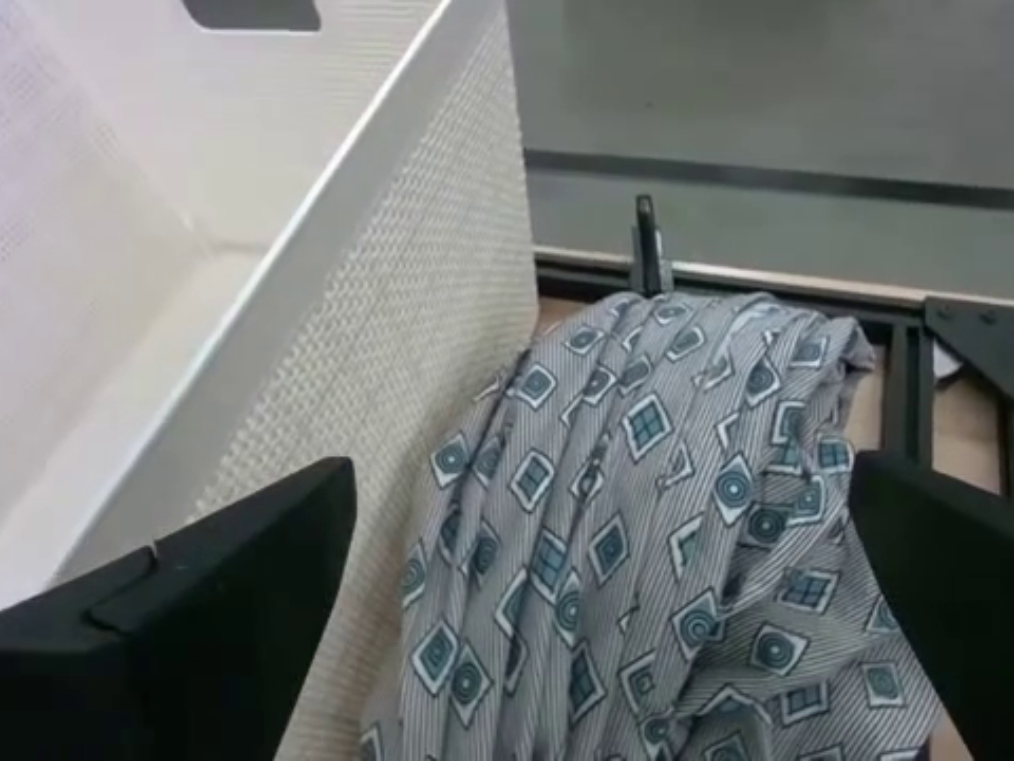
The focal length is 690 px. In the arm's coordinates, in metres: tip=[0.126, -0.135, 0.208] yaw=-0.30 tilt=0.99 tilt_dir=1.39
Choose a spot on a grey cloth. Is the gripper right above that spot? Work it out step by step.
Grey cloth: pixel (666, 527)
Spot straight below the gripper: (667, 681)
Error right in the picture ≈ 0.005 m
Error up in the picture ≈ 0.042 m
Picture right, in the arm's axes = (cos(yaw), sin(yaw)) = (cos(-0.30), sin(-0.30)) = (0.955, -0.296)
Picture up, in the arm's axes = (-sin(yaw), cos(yaw)) = (0.296, 0.955)
Move = error right * picture right + error up * picture up = 0.005 * (0.955, -0.296) + 0.042 * (0.296, 0.955) = (0.017, 0.039) m
Goal = tip + move = (0.126, -0.135) + (0.017, 0.039) = (0.143, -0.096) m
Distance to move = sqrt(0.017^2 + 0.039^2) = 0.043 m
Lined up (within 0.02 m)? 0.043 >= 0.02, so no
